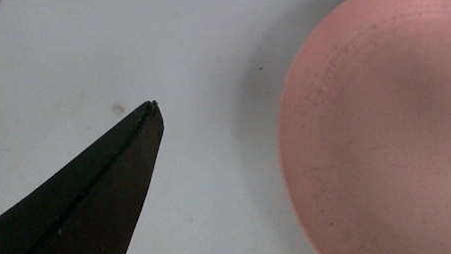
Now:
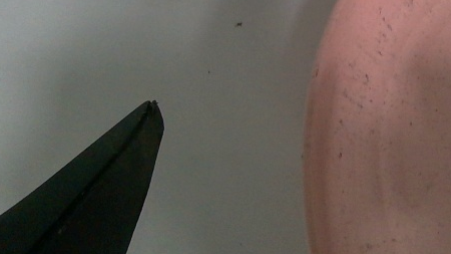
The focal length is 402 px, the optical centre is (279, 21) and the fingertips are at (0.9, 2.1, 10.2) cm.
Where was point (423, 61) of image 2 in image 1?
[352, 81]
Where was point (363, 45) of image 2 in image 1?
[317, 74]
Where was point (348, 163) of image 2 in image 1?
[307, 130]
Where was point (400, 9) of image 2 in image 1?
[339, 55]
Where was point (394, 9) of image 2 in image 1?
[336, 55]
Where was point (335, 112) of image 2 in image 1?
[300, 106]
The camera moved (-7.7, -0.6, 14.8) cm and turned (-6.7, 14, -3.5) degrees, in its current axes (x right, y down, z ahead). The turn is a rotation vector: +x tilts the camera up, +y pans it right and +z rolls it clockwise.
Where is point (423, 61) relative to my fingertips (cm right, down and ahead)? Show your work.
Same point in image 1: (352, 81)
Lens distortion: small
Corrected for the turn = (352, 81) rotated by (6.7, -14, 3.5) degrees = (250, 34)
Disparity in x = 250 - 423 = -173 px
Pixels from centre = 250 - 279 = -29 px
Depth = (focal length * move right - pixels from centre * move ahead) / disparity = (402 * (-7.7) - (-29) * 14.8) / (-173) = (-3095.4 - (-429.2)) / (-173) = -2666.2 / (-173) = 15.4 cm
Right of the camera = (x - centre x) * depth / focal length = (423 - 279) * 15.4 / 402 = 5.5 cm
Down from the camera = (y - centre y) * depth / focal length = (61 - 21) * 15.4 / 402 = 1.5 cm
From the fingertips = (right, down, depth) - fingertips = (5.5, 1.5, 15.4) - (0.9, 2.1, 10.2) = (4.6, -0.6, 5.2) cm
Between the fingers? no
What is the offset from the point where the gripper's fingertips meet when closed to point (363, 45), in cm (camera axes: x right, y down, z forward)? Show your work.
Same point in image 1: (317, 74)
Lens distortion: small
Corrected for the turn = (317, 74) rotated by (6.7, -14, 3.5) degrees = (216, 26)
Disparity in x = 216 - 363 = -147 px
Pixels from centre = 216 - 279 = -63 px
Depth = (focal length * move right - pixels from centre * move ahead) / disparity = (402 * (-7.7) - (-63) * 14.8) / (-147) = (-3095.4 - (-932.4)) / (-147) = -2163 / (-147) = 14.7 cm
Right of the camera = (x - centre x) * depth / focal length = (363 - 279) * 14.7 / 402 = 3.1 cm
Down from the camera = (y - centre y) * depth / focal length = (45 - 21) * 14.7 / 402 = 0.9 cm
From the fingertips = (right, down, depth) - fingertips = (3.1, 0.9, 14.7) - (0.9, 2.1, 10.2) = (2.2, -1.2, 4.5) cm
Between the fingers? no
